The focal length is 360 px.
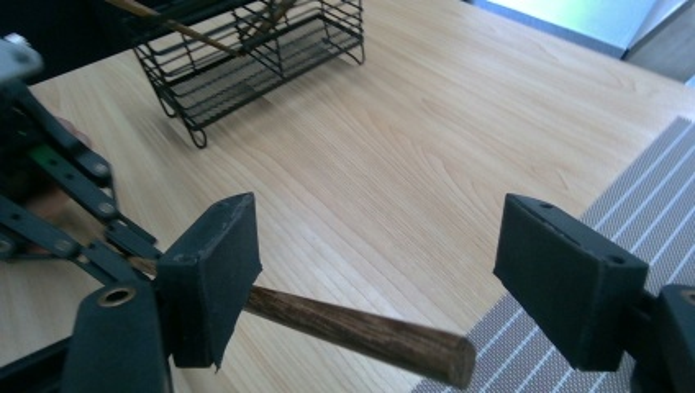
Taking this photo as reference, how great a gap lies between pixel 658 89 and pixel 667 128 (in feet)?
0.214

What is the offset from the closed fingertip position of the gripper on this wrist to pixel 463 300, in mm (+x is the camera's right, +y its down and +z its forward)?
(66, 61, 117)

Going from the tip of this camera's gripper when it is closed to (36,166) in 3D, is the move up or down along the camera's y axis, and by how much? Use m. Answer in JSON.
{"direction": "up", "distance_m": 0.022}

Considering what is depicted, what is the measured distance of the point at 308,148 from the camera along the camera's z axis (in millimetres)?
323

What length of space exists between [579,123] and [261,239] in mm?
307

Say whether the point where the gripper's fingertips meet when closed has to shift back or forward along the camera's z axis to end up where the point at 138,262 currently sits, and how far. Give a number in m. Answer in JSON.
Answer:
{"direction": "forward", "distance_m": 0.074}

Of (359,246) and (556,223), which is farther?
(359,246)

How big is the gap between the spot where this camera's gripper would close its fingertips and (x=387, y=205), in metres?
0.169

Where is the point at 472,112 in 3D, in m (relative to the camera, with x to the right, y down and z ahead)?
(0.123, -0.082, 0.347)

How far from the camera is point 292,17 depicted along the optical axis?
484 millimetres

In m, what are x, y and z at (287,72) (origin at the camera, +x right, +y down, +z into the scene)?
(-0.066, -0.137, 0.395)

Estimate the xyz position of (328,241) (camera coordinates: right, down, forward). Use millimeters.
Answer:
(-13, 33, 261)

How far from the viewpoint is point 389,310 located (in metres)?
0.227

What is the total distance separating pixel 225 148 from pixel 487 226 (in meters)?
0.235

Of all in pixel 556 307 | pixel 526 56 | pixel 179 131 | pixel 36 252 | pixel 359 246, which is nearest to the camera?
pixel 556 307

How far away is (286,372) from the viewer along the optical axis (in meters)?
0.206

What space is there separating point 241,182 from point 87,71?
0.286 metres

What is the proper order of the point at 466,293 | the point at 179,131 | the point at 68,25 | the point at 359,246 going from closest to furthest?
the point at 466,293 → the point at 359,246 → the point at 179,131 → the point at 68,25

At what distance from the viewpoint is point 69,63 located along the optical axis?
1.012m

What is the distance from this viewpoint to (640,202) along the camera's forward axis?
273mm

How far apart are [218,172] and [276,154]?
2.03 inches

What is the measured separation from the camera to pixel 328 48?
422mm

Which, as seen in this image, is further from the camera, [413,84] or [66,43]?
[66,43]

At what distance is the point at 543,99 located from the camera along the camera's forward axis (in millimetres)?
357

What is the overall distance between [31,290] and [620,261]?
1.072 ft

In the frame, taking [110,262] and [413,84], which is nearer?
[110,262]

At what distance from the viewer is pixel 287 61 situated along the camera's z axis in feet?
1.343
